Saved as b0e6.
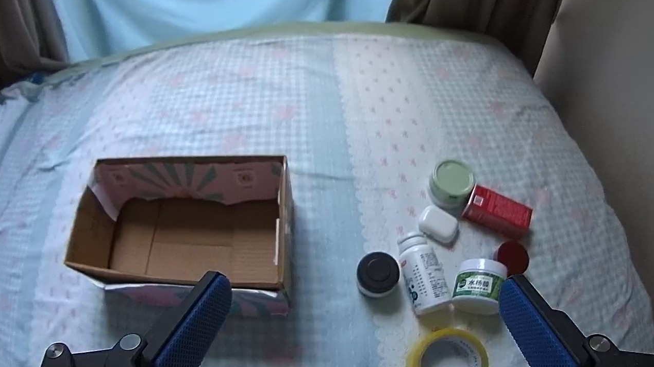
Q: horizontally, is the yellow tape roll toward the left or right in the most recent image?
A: right
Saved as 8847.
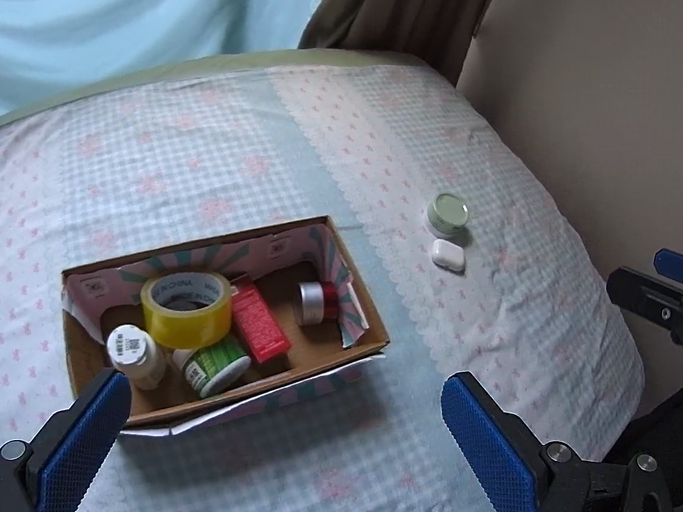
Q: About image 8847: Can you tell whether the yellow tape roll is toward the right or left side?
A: left
